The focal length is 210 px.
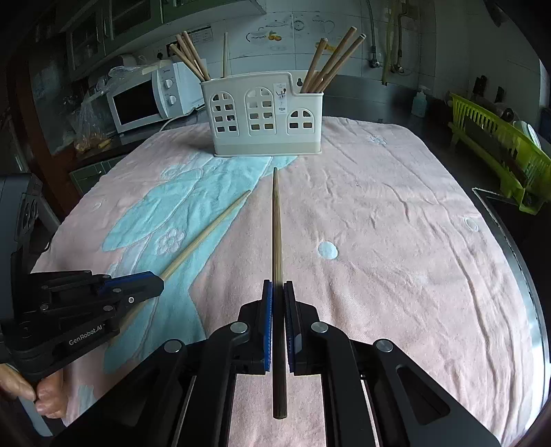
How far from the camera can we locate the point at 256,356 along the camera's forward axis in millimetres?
67

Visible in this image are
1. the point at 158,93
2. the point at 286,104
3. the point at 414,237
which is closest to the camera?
the point at 414,237

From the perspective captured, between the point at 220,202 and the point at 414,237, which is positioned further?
the point at 220,202

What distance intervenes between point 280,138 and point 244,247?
0.207 m

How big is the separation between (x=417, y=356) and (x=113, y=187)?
52.8cm

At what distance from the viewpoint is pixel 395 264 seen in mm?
181

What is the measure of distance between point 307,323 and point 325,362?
0.023 meters

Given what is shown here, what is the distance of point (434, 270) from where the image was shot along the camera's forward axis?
0.552 ft

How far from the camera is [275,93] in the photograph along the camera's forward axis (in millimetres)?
267

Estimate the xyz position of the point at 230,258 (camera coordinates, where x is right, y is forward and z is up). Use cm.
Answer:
(-4.3, 20.1, -2.4)

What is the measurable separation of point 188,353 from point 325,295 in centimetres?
12.6

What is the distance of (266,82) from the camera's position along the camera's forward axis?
0.831 feet

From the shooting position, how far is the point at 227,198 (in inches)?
10.47

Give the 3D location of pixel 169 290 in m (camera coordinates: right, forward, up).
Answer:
(-0.100, 0.179, -0.053)

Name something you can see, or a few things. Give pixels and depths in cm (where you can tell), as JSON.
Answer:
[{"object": "white microwave", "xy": [144, 96], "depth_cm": 63.3}, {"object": "darker chopstick", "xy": [276, 224]}, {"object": "green dish rack", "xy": [499, 151]}]

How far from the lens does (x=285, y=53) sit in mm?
754

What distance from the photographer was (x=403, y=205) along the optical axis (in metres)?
0.237

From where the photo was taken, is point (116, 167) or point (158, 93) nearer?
point (116, 167)
